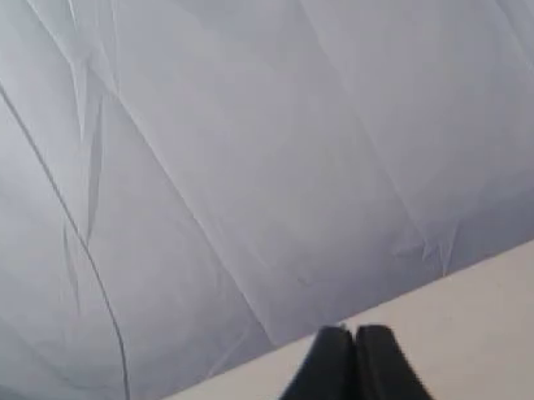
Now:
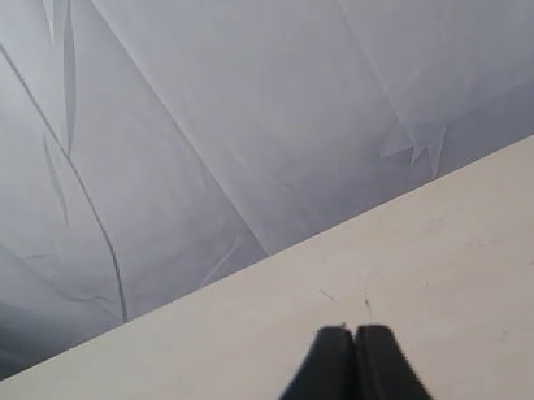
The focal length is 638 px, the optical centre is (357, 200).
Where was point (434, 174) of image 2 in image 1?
[444, 272]
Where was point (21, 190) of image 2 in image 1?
[37, 277]
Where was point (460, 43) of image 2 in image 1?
[470, 148]
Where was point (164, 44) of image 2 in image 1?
[187, 142]
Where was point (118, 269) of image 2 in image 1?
[126, 358]
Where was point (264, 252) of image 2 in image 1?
[271, 344]
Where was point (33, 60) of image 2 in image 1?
[61, 153]
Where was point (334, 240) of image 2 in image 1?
hidden
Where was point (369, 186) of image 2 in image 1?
[380, 282]
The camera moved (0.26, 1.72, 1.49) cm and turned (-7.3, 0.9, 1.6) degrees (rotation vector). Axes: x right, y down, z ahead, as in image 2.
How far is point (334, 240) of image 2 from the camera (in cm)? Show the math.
Same point in image 1: hidden, so can't triangulate
Depth by eye ≈ 68.7 cm
